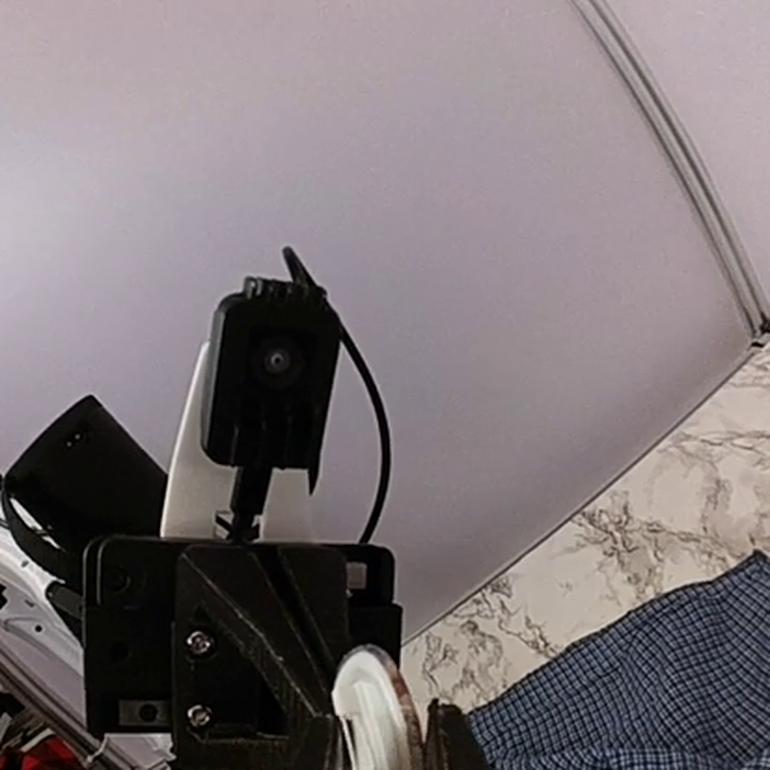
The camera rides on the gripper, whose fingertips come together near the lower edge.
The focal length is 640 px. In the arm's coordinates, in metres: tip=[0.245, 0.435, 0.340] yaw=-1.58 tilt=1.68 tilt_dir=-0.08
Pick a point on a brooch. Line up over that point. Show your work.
Brooch: pixel (381, 756)
Where the gripper would land: (382, 747)
Error right in the picture ≈ -0.002 m
Error up in the picture ≈ 0.000 m
Picture right, in the arm's axes = (cos(yaw), sin(yaw)) = (cos(-1.58), sin(-1.58)) = (-0.009, -1.000)
Picture up, in the arm's axes = (-sin(yaw), cos(yaw)) = (1.000, -0.009)
Move = error right × picture right + error up × picture up = -0.002 × (-0.009, -1.000) + 0.000 × (1.000, -0.009) = (0.000, 0.002) m
New position = tip + move = (0.245, 0.435) + (0.000, 0.002) = (0.245, 0.437) m
Length of the move = √(0.000² + 0.002²) = 0.002 m
Lined up already (within 0.02 m)? 0.002 < 0.02, so yes
